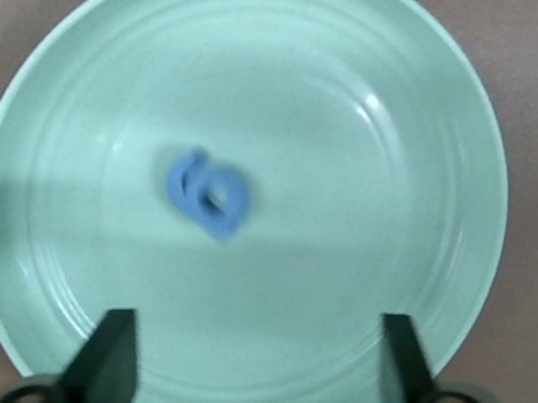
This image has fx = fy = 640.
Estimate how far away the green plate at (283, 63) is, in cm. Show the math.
Real span ≈ 19.8 cm
Opposite edges: (38, 45), (444, 364)
Span in pixels = √((444 - 38)² + (364 - 45)²) = 516 px
Distance = focal length · real span / span in pixels = 640 · 19.8 / 516 = 24.6 cm
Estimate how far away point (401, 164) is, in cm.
26.5
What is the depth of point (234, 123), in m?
0.247
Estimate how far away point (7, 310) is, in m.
0.222
